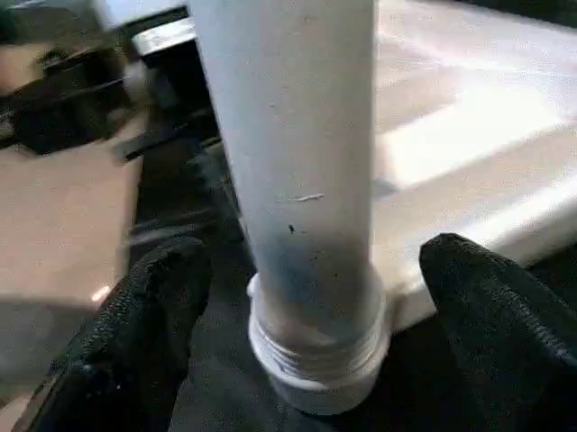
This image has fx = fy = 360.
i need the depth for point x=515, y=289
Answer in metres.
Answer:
0.062 m
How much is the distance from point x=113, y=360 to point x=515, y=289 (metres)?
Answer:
0.072 m
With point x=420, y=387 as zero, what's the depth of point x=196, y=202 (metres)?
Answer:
0.139 m
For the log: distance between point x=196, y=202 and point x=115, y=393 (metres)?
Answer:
0.259 m
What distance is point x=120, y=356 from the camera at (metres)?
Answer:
0.064 m
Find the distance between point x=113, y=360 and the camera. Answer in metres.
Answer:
0.063 m
